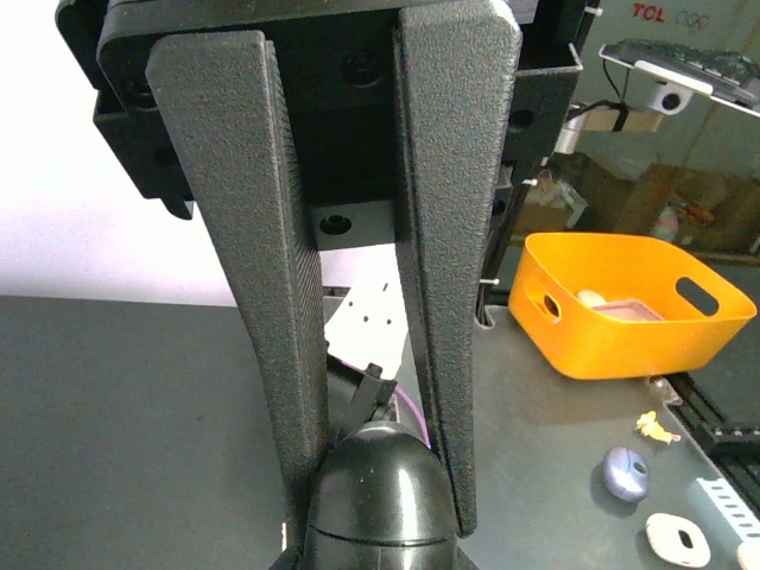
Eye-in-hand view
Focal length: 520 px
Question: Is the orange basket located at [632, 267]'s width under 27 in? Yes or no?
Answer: Yes.

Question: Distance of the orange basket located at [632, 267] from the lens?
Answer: It's about 0.854 m away.

